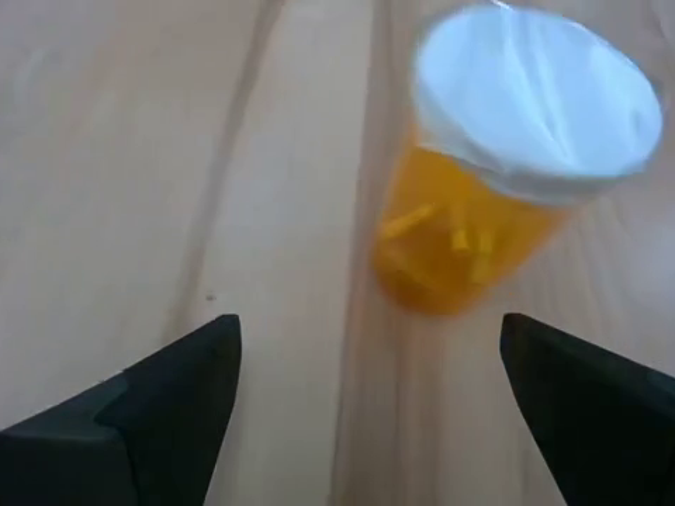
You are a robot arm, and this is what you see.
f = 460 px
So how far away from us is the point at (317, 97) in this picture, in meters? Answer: Around 0.171m.
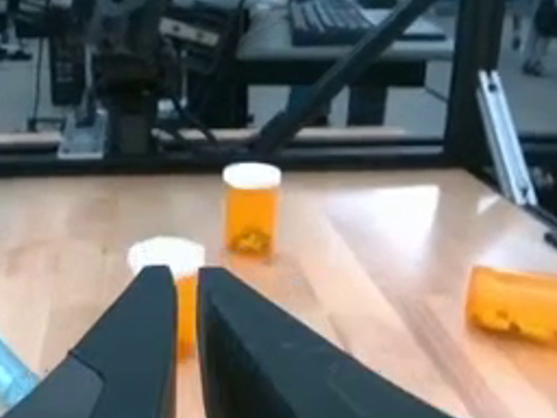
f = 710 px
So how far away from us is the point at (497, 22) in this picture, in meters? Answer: Around 0.765m.
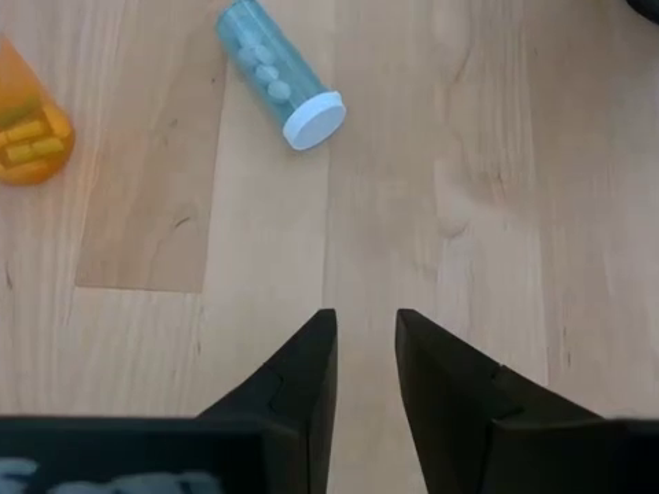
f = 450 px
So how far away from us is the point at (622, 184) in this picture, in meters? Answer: Around 0.206m.
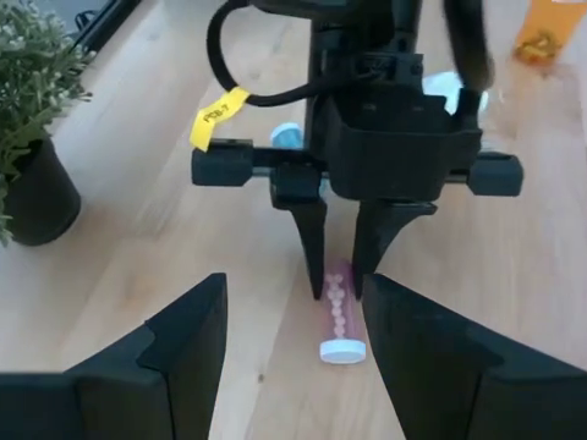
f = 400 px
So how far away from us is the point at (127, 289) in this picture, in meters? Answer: Around 0.279m.
